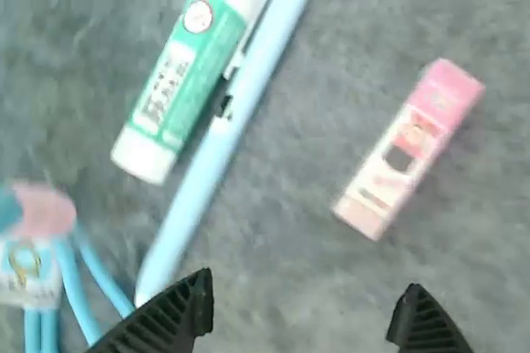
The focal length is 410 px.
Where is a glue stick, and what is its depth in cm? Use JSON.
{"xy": [186, 87], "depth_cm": 14.0}
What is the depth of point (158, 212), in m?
0.16
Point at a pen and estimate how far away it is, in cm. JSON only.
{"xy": [221, 136], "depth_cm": 14.6}
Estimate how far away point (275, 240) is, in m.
0.15
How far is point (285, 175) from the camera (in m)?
0.15
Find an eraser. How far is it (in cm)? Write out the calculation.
Position in the image: (406, 150)
Opposite edges: (351, 226), (462, 69)
Apparent span = sqrt((462 - 351)^2 + (226 - 69)^2) = 192 px
Real span ≈ 6.3 cm
Depth = focal length * real span / apparent span = 410 * 6.3 / 192 = 13.5 cm
